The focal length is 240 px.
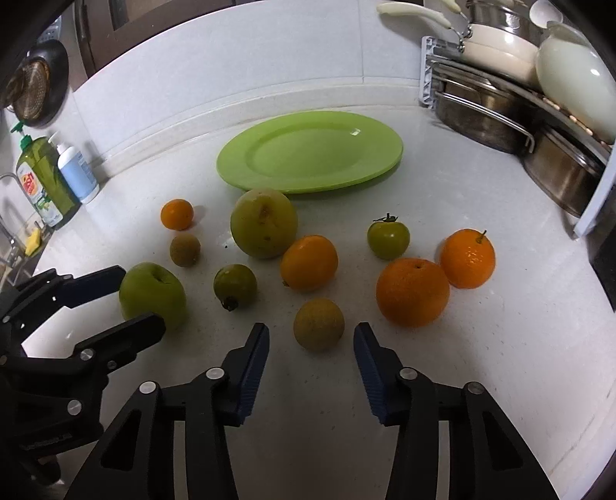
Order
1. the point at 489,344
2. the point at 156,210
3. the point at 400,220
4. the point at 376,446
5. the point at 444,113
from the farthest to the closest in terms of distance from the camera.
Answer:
the point at 444,113 > the point at 156,210 > the point at 400,220 > the point at 489,344 > the point at 376,446

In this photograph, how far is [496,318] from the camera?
125 millimetres

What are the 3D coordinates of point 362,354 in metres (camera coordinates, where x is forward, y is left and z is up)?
(0.100, -0.023, -0.041)

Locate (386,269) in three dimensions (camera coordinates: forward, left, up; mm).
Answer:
(129, -42, -3)

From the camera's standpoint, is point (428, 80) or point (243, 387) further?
point (428, 80)

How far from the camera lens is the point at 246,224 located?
144 mm

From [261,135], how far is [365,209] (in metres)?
0.20

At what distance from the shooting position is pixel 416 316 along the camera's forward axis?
11.2cm

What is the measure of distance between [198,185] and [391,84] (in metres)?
0.41

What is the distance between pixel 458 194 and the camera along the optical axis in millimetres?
202

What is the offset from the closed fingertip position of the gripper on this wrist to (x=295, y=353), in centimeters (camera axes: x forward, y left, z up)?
(0.2, 1.1, -1.5)

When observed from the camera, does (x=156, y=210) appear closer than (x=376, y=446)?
No

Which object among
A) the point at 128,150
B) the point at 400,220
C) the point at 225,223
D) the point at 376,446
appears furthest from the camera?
the point at 128,150

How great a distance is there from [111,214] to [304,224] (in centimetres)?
31.4

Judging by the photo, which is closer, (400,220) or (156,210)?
(400,220)

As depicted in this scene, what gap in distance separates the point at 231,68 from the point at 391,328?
460 millimetres

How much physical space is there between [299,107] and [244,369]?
1.456 ft

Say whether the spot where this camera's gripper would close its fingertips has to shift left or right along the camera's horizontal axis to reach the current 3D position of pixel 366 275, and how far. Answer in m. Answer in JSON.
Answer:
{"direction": "right", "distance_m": 0.036}

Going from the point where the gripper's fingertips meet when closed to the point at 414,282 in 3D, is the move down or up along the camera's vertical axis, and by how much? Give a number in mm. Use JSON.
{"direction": "up", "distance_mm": 27}

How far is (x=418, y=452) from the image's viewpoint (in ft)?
0.14

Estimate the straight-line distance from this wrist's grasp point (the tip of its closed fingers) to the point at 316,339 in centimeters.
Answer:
1.2

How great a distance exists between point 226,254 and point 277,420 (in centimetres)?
13.0

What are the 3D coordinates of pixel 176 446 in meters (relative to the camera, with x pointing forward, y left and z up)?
(0.095, 0.084, -0.112)

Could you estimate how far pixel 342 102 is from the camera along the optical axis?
37.5 cm

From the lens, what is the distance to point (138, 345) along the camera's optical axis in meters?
0.09

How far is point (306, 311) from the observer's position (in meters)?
0.12

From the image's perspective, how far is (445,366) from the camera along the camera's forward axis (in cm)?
11.4
